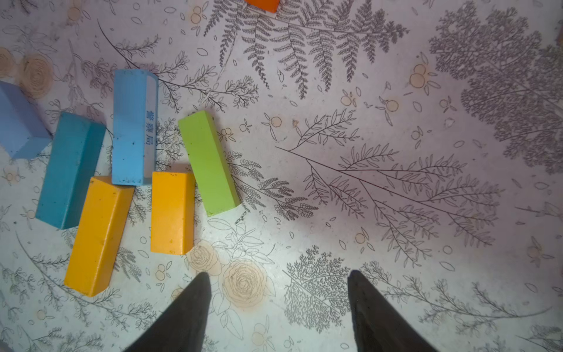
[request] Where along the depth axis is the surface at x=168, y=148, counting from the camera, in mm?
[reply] 171
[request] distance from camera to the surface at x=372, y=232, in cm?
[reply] 15.2
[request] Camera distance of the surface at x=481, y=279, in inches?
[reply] 5.7
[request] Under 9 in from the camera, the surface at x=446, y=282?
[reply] yes
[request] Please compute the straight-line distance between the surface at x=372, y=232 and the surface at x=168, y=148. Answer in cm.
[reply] 17.9
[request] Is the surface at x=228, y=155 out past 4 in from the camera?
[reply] yes
